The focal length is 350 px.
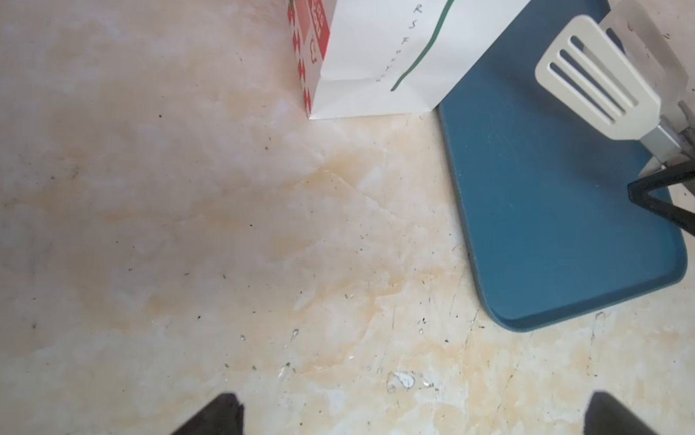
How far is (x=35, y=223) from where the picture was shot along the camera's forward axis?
0.771 feet

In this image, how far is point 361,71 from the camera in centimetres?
22.9

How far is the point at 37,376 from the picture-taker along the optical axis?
0.722 ft

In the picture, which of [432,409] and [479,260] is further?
[479,260]

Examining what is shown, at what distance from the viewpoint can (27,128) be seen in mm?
245

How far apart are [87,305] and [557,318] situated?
331 mm

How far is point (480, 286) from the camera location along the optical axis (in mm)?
269

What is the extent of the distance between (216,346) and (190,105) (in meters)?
0.151

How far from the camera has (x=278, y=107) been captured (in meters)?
0.280

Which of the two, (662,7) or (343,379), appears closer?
(343,379)

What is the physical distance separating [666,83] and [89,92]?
1.312 ft

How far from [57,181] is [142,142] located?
1.85 inches

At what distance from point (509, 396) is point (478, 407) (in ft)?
0.097

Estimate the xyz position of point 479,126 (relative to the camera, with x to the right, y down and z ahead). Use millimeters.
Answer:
(123, -78, 310)

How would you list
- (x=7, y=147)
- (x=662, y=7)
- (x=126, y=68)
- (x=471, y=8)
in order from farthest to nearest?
(x=662, y=7), (x=126, y=68), (x=7, y=147), (x=471, y=8)

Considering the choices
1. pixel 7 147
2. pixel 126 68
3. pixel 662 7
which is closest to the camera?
pixel 7 147

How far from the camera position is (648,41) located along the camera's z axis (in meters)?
0.238

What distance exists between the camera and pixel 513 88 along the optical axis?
32.8cm

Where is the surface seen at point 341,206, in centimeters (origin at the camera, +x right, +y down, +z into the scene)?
(-0.1, -0.8, 27.2)

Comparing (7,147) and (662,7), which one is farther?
(662,7)

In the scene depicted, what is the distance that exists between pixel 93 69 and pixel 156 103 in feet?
0.128

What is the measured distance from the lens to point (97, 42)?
0.264 m

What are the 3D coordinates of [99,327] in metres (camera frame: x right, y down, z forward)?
(-0.134, 0.057, 0.229)
